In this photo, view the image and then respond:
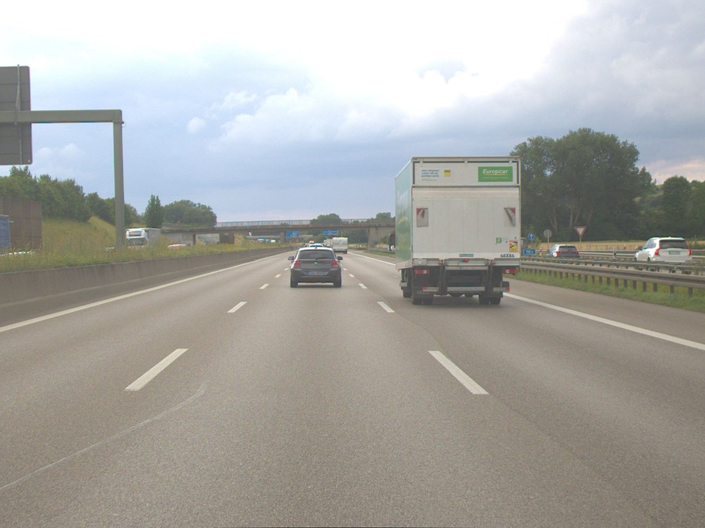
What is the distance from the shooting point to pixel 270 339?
23328 mm

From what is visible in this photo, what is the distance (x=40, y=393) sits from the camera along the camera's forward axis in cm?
1502

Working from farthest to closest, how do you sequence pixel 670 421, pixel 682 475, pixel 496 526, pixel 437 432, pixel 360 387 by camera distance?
1. pixel 360 387
2. pixel 670 421
3. pixel 437 432
4. pixel 682 475
5. pixel 496 526

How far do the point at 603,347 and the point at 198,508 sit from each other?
13.7 metres

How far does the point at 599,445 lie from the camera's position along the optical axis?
11341 mm

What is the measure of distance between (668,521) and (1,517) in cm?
363

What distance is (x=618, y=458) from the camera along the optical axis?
10.6 meters

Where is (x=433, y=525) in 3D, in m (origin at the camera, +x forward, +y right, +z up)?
(8.08, 0.43, -1.39)

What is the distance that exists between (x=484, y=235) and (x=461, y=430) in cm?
2164

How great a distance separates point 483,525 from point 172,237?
6417 centimetres

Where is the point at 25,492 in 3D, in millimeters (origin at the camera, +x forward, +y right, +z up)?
(9085, -1970, -1371)

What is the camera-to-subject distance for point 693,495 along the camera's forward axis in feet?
30.1

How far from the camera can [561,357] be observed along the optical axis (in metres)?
19.8

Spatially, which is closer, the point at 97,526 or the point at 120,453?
the point at 97,526

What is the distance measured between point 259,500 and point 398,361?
33.9 ft

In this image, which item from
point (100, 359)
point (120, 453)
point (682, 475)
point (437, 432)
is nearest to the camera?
point (682, 475)

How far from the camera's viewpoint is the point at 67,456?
10.6 metres

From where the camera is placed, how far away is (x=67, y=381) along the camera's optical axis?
16190mm

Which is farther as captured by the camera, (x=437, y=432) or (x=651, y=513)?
(x=437, y=432)

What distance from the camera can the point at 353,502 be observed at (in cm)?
875

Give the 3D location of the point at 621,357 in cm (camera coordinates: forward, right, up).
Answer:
(1938, 345, -120)

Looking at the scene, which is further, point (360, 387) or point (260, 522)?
point (360, 387)

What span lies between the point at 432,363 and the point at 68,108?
161ft
